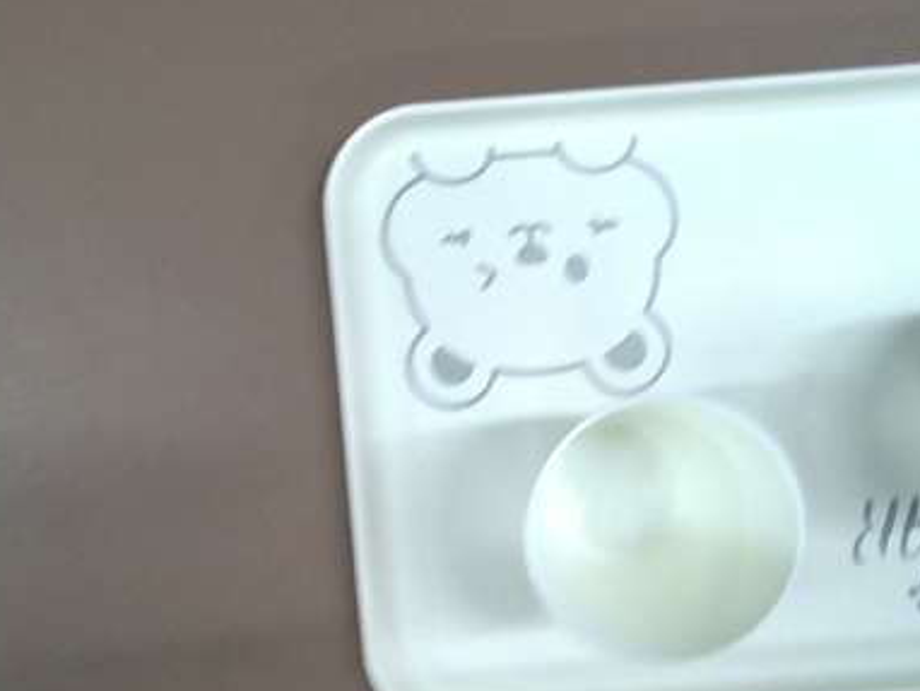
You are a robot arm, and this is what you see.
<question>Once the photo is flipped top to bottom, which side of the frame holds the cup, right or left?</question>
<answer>Right.</answer>
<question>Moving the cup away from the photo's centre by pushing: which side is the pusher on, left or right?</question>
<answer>Left.</answer>
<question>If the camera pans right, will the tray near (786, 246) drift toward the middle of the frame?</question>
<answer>Yes.</answer>
